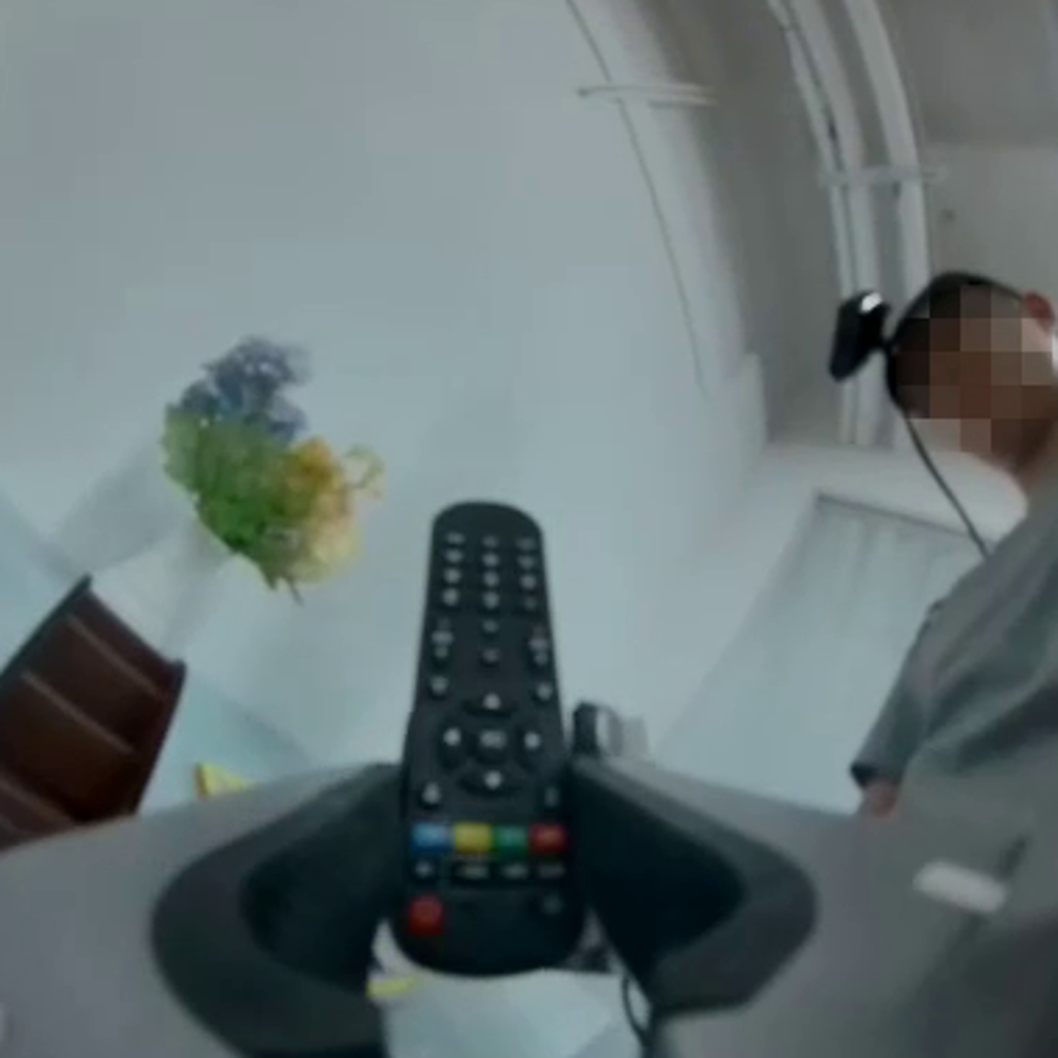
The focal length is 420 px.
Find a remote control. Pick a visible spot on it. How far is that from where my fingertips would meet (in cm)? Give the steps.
Where the fingertips would meet: at (512, 751), depth ≈ 11.0 cm
Remote control: at (487, 682), depth ≈ 10.9 cm
Forward = object depth - fingertip depth = 10.9 - 11.0 = -0.1 cm
Right of the fingertips ≈ -0.7 cm
Down from the fingertips ≈ -2.0 cm
Total distance = √(forward² + right² + down²) = √((-0.1)² + (-0.7)² + (-2.0)²) = 2.1 cm
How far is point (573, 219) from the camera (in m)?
0.725
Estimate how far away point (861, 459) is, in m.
1.287
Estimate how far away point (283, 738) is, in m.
0.658
